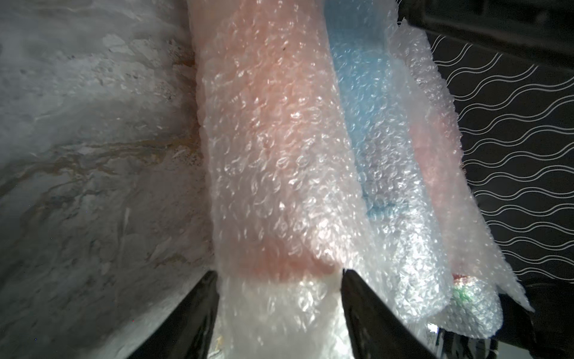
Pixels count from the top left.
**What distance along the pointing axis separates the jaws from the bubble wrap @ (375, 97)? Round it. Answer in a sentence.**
The remaining forward travel before the fingers are even with the bubble wrap @ (375, 97) is 10 centimetres.

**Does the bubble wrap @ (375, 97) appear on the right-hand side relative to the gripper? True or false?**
True.

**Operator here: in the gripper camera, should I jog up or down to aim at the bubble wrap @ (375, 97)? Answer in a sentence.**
For the jaws to point directly at the bubble wrap @ (375, 97), the camera frame direction is up.

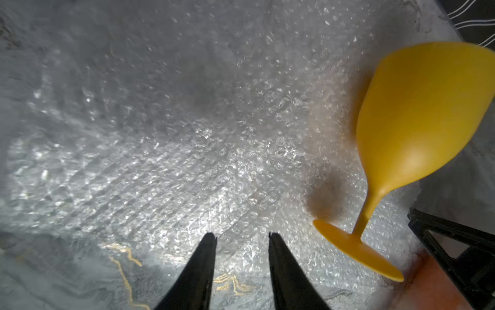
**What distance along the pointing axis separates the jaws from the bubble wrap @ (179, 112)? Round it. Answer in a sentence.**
The remaining forward travel before the fingers are even with the bubble wrap @ (179, 112) is 7 centimetres.

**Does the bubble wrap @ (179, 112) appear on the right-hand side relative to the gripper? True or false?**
False.

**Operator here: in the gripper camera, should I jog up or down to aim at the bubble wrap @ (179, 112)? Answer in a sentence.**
For the jaws to point directly at the bubble wrap @ (179, 112), the camera frame direction is up.

